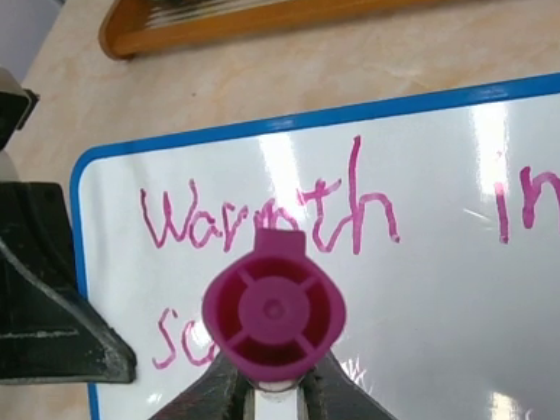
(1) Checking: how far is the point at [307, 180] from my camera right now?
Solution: 20.8 cm.
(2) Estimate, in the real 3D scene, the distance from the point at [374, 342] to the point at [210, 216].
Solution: 8.4 cm.
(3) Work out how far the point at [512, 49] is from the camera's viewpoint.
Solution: 35.8 cm.
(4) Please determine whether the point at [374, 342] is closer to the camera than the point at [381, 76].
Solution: Yes.
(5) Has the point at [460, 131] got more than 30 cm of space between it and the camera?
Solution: No.
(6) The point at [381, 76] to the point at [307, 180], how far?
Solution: 22.5 cm.
